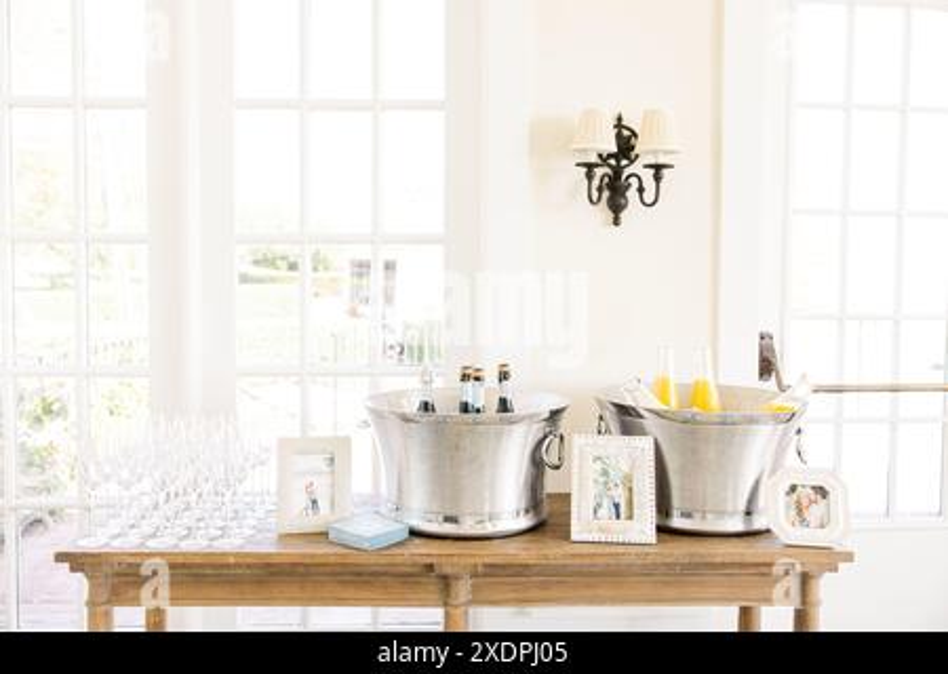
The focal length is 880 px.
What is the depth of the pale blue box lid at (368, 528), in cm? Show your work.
Edges: (326, 532), (410, 532)
Physical size ≈ 17.3 cm
Size in the image = 410 - 326 = 84 px
Depth = focal length × physical size / size in the image = 880 × 17.3 / 84 = 181.2 cm
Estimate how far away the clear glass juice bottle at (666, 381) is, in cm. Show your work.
Edges: (660, 346), (666, 407)
Physical size ≈ 14.5 cm
Size in the image = √((666 - 660)² + (407 - 346)²) = 61 px
Depth = focal length × physical size / size in the image = 880 × 14.5 / 61 = 209.2 cm
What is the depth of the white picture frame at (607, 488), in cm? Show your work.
Edges: (613, 435), (613, 544)
Physical size ≈ 23.2 cm
Size in the image = 544 - 435 = 109 px
Depth = focal length × physical size / size in the image = 880 × 23.2 / 109 = 187.3 cm
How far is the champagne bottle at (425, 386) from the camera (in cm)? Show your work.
Edges: (425, 365), (425, 413)
Physical size ≈ 11.2 cm
Size in the image = 413 - 365 = 48 px
Depth = focal length × physical size / size in the image = 880 × 11.2 / 48 = 205.3 cm
